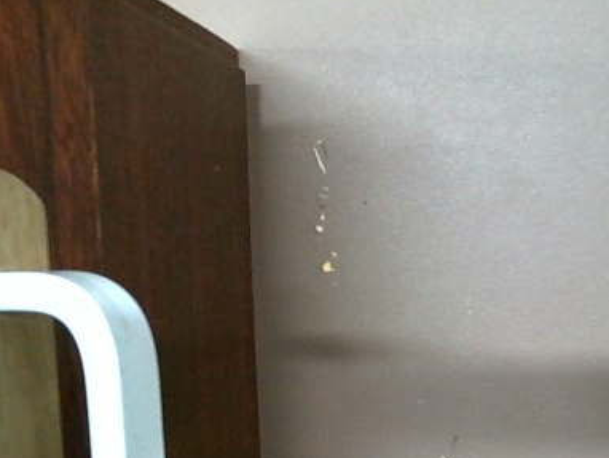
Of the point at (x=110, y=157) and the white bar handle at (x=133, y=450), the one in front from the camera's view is the white bar handle at (x=133, y=450).
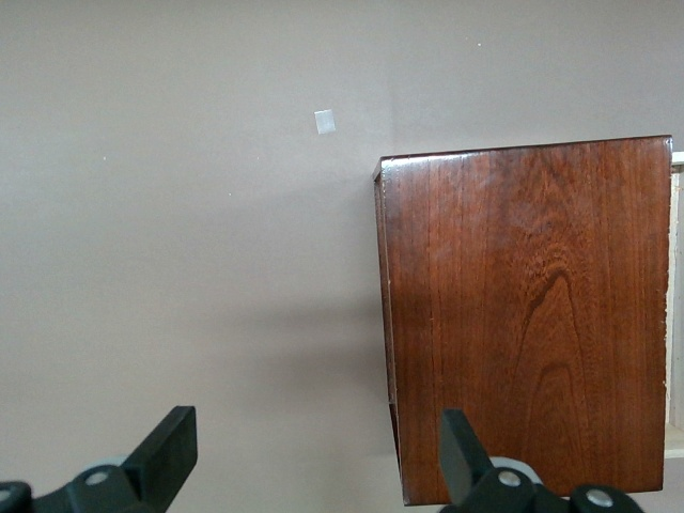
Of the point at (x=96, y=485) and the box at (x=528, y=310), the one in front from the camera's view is the point at (x=96, y=485).
